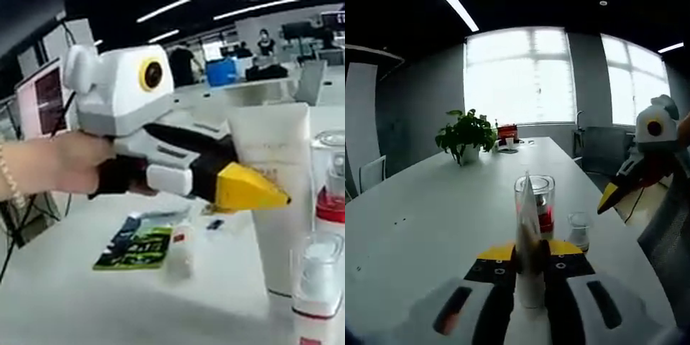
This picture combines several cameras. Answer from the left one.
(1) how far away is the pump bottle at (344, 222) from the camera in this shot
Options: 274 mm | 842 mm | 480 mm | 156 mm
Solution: 156 mm
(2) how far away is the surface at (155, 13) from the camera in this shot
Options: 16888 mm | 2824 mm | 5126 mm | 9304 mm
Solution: 5126 mm
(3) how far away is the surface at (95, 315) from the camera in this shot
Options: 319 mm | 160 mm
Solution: 319 mm
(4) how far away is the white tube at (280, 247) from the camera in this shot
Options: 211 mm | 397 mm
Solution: 211 mm
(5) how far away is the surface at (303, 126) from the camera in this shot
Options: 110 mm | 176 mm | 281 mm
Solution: 176 mm
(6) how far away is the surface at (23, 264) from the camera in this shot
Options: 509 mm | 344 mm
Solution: 509 mm
